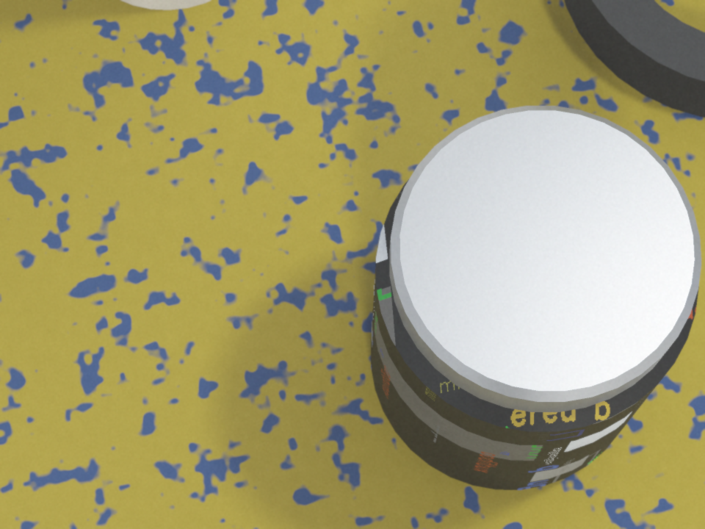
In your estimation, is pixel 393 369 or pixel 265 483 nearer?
pixel 393 369

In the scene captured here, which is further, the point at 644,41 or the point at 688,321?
the point at 644,41

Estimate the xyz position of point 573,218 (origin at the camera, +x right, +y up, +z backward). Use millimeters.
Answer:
(50, 10, -380)

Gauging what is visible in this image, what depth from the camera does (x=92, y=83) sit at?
505 mm

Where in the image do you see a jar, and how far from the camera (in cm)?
(530, 294), 37.5 cm

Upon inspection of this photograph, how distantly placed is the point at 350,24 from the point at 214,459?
0.138 meters

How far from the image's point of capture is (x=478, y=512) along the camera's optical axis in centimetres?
46.8

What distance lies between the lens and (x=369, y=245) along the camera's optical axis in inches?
19.30

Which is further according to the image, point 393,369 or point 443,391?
point 393,369

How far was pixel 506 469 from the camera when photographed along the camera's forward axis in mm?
433

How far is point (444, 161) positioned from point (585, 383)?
0.195 ft

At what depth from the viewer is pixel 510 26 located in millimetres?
511

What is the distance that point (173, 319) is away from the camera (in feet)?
1.587

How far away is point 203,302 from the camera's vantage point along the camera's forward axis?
0.485m

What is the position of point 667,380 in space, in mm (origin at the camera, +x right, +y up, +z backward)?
(89, -33, -479)

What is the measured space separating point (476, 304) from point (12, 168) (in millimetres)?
180

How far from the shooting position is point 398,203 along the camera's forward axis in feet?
1.315

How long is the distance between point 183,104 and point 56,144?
0.039 m
